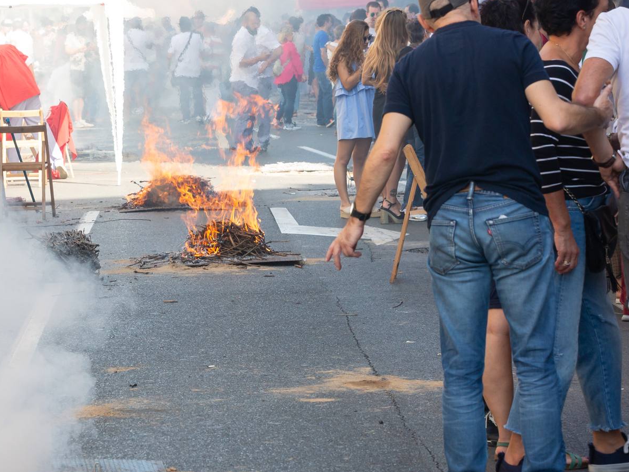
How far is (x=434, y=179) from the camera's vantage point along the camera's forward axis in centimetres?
419

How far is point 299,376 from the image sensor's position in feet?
20.8

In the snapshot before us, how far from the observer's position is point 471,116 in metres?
4.11

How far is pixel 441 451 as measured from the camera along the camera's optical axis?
5.05m

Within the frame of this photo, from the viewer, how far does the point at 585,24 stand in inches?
180

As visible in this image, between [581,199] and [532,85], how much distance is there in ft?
2.04

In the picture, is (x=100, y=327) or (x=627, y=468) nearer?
(x=627, y=468)

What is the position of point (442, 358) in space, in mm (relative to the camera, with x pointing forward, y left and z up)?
(4229, -438, -418)

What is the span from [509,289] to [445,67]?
770mm

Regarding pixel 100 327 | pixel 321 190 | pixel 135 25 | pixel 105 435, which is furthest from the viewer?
pixel 135 25

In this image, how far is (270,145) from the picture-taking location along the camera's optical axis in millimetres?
20492

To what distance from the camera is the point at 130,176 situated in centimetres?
1636

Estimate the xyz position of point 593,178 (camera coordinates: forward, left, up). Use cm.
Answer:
(455, -101, 21)

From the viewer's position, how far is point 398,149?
4179 mm

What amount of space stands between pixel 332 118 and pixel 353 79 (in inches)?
546

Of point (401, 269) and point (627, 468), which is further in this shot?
point (401, 269)

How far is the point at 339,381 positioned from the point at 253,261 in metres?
3.48

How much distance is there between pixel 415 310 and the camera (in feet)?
26.3

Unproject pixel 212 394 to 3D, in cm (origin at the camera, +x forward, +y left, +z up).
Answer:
(596, 50, -78)

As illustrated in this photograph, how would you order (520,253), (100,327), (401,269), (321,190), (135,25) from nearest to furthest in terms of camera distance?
1. (520,253)
2. (100,327)
3. (401,269)
4. (321,190)
5. (135,25)

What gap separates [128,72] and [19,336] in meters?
16.8

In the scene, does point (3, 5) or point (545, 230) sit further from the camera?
point (3, 5)

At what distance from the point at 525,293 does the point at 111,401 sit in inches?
96.2
